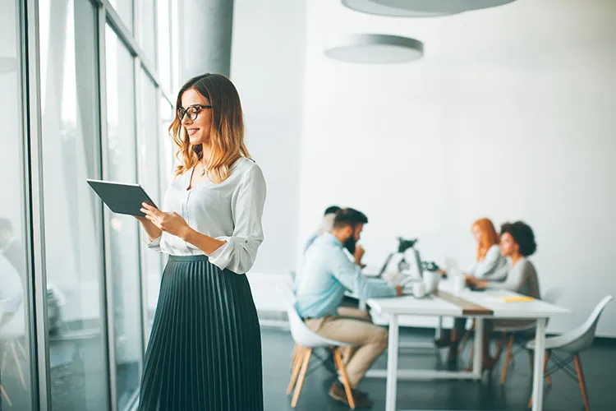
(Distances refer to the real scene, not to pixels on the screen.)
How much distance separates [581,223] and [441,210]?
1.62 m

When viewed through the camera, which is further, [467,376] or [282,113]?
[282,113]

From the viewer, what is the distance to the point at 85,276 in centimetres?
265

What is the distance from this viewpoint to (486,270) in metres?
5.48

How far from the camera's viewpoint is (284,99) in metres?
7.25

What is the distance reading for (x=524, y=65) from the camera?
7059 millimetres

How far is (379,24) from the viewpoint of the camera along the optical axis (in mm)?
7148

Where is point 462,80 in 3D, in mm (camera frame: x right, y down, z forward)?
(1873, -1513, 7125)

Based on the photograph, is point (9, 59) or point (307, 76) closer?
point (9, 59)

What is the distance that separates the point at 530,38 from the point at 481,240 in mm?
2805

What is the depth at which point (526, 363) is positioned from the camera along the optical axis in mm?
5711

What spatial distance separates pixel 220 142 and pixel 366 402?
9.39 ft

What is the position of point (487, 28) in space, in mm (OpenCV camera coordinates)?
(2163, -2133, 7062)

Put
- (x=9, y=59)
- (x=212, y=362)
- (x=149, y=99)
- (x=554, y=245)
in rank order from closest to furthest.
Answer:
(x=9, y=59)
(x=212, y=362)
(x=149, y=99)
(x=554, y=245)

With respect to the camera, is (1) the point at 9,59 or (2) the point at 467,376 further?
(2) the point at 467,376

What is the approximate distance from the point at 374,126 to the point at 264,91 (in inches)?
56.5

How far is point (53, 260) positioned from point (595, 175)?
6.44 meters

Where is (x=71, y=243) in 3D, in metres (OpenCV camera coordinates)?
(-0.99, 0.16, 2.44)

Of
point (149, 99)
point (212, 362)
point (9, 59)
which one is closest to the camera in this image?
point (9, 59)

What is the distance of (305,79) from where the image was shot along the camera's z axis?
7.26m

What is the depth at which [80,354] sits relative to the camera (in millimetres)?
2590

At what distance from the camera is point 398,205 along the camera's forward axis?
23.7ft

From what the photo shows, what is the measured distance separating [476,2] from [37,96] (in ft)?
9.00
